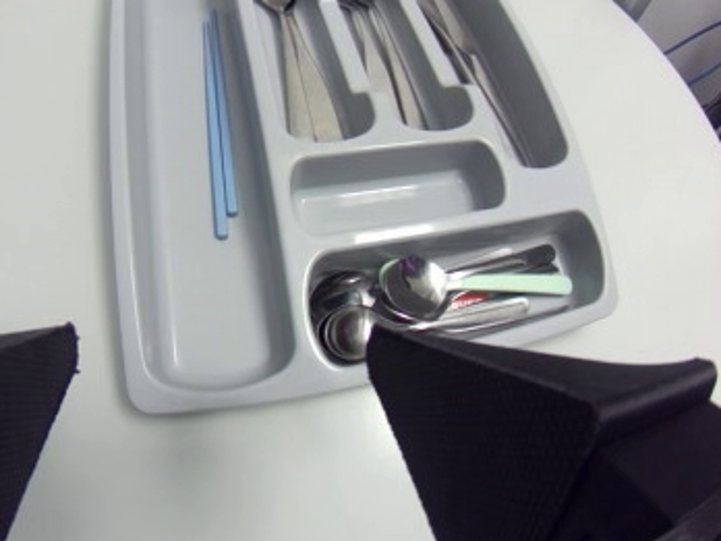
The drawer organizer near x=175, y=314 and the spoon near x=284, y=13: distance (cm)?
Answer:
23.6 centimetres
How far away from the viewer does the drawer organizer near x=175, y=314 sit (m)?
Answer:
0.244 metres
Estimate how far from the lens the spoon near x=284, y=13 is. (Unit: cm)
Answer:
31.6 centimetres
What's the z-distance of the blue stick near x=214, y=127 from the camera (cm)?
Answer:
27.7 centimetres
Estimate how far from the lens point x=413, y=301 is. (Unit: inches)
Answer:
10.1 inches
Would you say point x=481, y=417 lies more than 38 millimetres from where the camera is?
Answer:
yep
